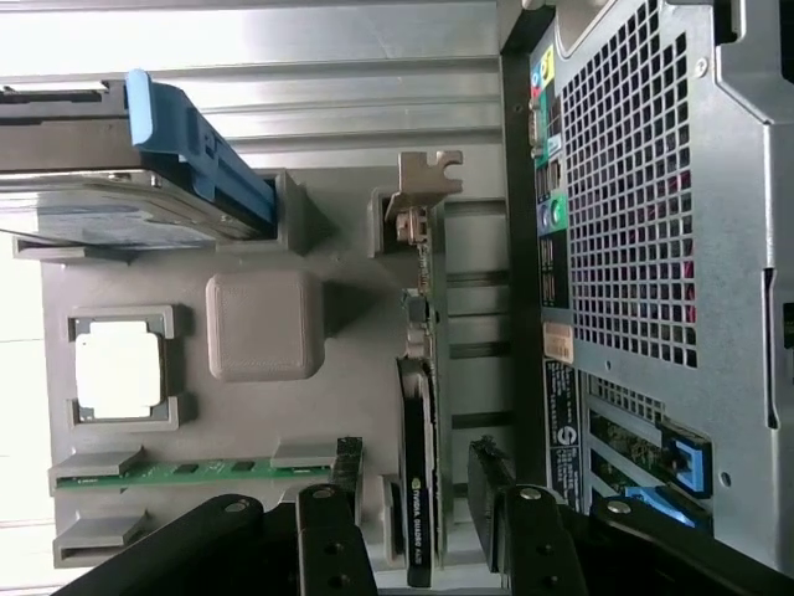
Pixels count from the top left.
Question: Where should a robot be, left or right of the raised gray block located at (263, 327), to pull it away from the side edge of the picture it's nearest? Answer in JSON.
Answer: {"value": "right"}

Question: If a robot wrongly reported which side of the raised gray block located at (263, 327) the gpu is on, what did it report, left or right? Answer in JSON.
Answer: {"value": "left"}

